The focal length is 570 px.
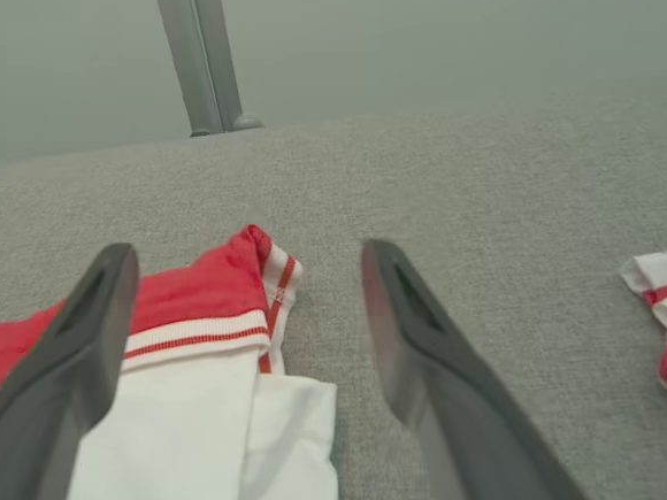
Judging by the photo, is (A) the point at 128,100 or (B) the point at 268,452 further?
(A) the point at 128,100

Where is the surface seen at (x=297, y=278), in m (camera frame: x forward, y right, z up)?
(0.239, -0.016, -0.012)

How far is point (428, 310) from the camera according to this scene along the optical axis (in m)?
0.094

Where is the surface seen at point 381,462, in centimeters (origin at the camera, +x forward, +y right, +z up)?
(19.0, 1.4, -6.7)

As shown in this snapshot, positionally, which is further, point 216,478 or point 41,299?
point 41,299

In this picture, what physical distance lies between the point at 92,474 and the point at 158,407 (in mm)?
27

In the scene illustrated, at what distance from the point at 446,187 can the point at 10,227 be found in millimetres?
254

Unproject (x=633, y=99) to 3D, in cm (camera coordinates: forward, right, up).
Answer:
(39.0, 18.6, 9.5)

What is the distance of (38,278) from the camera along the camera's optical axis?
0.895 ft

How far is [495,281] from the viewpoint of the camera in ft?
0.824

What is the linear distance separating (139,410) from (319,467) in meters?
0.058

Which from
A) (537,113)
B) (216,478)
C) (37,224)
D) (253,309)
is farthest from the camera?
(537,113)

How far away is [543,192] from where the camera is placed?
303mm

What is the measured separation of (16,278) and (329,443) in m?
0.190

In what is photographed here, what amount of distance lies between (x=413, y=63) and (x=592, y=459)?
580mm

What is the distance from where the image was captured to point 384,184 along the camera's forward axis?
0.319 m

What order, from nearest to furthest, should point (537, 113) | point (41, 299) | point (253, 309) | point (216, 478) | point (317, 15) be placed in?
point (216, 478) → point (253, 309) → point (41, 299) → point (537, 113) → point (317, 15)

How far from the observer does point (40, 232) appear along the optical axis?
1.008 ft

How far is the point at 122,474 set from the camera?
166 millimetres

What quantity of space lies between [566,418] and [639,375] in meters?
0.032

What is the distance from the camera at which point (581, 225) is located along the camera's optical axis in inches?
10.95

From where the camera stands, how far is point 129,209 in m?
0.321

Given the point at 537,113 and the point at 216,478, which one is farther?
the point at 537,113
